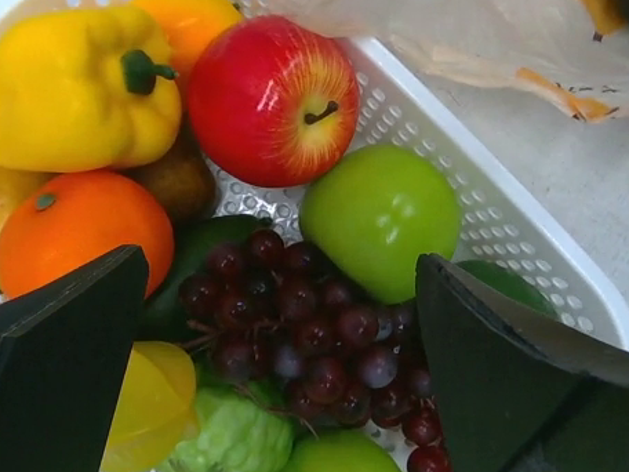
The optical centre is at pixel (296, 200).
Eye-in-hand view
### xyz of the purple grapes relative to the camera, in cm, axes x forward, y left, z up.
(25.1, -0.2, -4.8)

